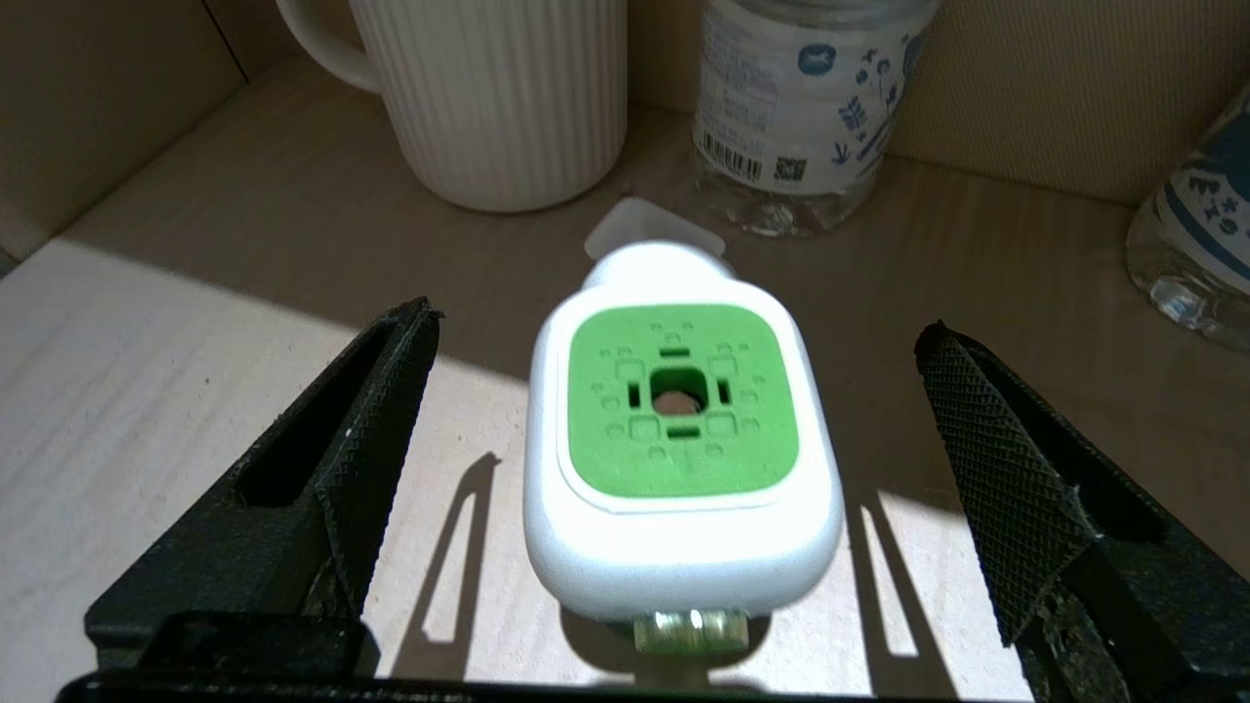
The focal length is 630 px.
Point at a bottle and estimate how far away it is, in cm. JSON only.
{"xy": [809, 60], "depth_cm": 18.3}
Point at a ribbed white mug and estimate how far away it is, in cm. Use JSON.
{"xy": [496, 71], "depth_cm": 21.3}
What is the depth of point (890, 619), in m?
0.16
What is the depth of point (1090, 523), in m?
0.08
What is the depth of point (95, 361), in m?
0.22
